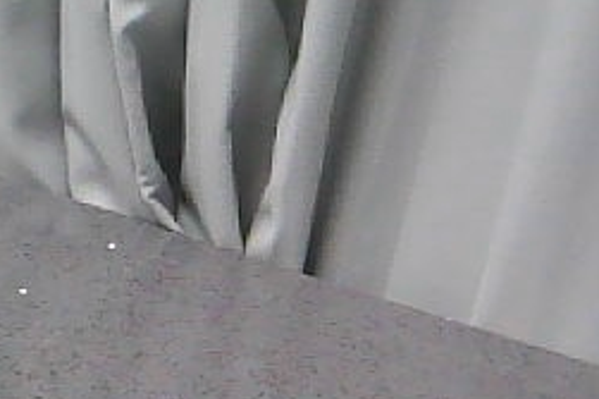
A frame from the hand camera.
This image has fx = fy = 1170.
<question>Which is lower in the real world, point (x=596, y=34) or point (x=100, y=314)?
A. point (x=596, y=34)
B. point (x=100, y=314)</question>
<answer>B</answer>
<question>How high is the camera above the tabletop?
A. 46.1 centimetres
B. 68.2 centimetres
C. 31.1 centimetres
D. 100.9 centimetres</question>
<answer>C</answer>
